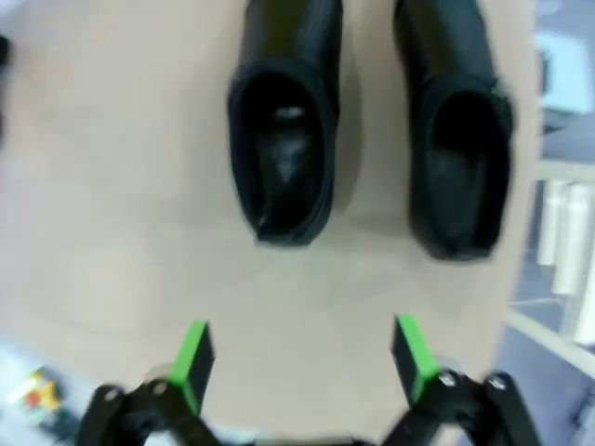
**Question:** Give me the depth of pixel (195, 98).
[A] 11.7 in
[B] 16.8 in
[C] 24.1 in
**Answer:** A

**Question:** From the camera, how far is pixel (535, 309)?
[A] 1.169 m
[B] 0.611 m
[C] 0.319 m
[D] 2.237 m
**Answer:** A

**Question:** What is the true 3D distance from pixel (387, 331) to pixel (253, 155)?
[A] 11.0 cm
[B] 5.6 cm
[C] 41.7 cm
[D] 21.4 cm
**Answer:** D

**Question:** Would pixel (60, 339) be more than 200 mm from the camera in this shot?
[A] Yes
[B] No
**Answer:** A

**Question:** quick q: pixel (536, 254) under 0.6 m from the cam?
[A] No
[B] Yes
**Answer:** A

